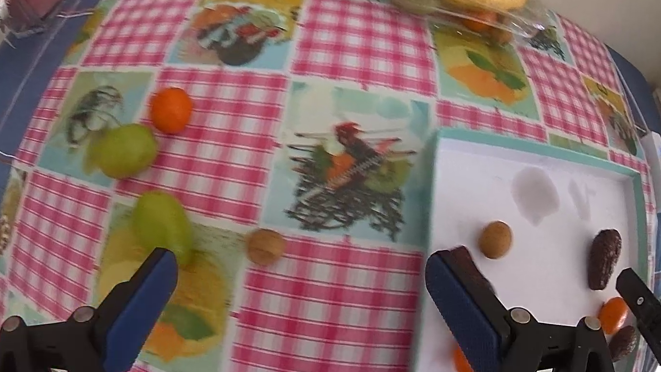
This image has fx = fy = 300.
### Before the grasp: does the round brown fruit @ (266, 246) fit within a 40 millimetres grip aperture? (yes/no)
Yes

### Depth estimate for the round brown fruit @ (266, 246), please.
That's 17.1 centimetres.

